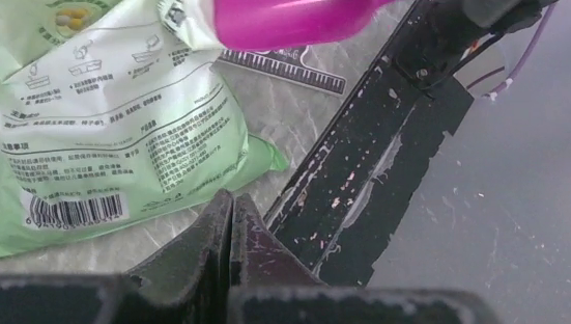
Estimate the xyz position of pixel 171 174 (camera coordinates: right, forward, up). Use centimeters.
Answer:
(-7.8, 30.3, -0.9)

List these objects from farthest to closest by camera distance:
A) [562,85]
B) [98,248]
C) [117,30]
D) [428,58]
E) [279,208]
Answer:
[562,85] → [428,58] → [279,208] → [98,248] → [117,30]

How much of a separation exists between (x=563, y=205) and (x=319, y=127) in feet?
1.134

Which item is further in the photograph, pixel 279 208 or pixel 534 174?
pixel 534 174

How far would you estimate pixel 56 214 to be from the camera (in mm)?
289

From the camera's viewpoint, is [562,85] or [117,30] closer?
[117,30]

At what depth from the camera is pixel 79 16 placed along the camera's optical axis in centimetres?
26.3

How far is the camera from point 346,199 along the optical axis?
0.462 meters

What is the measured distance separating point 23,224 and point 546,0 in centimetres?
49.4

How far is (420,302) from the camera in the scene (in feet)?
0.113

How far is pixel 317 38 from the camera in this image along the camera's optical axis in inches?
9.59

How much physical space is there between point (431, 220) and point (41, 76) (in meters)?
0.402

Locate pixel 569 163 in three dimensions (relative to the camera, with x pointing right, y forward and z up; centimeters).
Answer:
(36.8, 60.5, -0.1)

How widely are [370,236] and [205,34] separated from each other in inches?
11.41

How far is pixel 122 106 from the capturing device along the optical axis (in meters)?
0.270

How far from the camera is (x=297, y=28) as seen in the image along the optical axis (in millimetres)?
241

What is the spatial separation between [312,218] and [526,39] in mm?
412

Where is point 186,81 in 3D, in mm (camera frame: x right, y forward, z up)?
(-69, 305, 56)

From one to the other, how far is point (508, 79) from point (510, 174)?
0.122 m

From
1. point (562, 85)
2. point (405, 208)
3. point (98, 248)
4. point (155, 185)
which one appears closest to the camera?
point (155, 185)

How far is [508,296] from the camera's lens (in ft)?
1.703

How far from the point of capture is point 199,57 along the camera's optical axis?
0.991 feet
